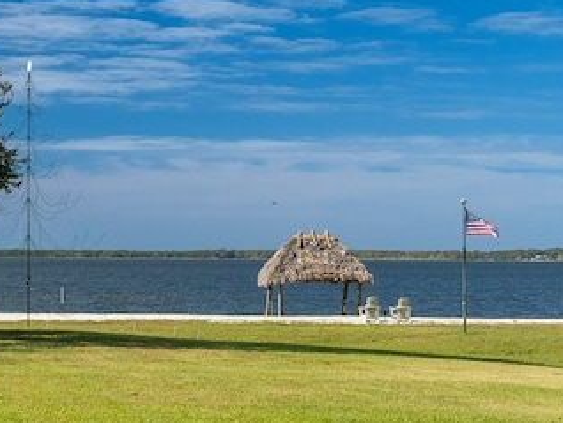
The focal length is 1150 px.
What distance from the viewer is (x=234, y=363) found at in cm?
2164

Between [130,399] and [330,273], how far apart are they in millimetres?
38215

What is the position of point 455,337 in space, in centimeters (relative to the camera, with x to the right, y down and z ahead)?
(512, 372, 3450)

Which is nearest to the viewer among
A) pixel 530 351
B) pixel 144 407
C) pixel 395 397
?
pixel 144 407

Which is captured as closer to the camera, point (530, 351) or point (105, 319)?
point (530, 351)

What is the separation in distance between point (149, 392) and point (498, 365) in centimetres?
1129

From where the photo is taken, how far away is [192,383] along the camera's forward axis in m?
17.2

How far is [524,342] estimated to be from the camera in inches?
1293

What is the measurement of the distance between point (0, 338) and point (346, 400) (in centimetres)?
1322

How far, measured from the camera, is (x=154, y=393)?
15.5 m

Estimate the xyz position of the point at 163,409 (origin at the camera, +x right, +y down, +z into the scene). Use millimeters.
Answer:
(-1406, 2376, 13647)

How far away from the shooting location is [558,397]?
17230mm

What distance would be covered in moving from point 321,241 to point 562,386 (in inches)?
1385

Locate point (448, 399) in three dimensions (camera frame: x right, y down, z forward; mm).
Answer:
(2332, 2632, 16334)

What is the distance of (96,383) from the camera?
16.7 m

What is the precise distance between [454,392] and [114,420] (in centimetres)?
665

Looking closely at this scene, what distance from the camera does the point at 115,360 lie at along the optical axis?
21.4 metres

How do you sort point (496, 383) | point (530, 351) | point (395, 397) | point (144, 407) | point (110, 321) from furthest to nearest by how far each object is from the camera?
point (110, 321) → point (530, 351) → point (496, 383) → point (395, 397) → point (144, 407)

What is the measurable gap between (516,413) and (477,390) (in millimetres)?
3105

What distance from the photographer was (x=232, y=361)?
2209 cm

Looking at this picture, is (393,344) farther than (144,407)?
Yes

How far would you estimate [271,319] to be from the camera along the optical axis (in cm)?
4283

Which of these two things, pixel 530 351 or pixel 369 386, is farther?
pixel 530 351
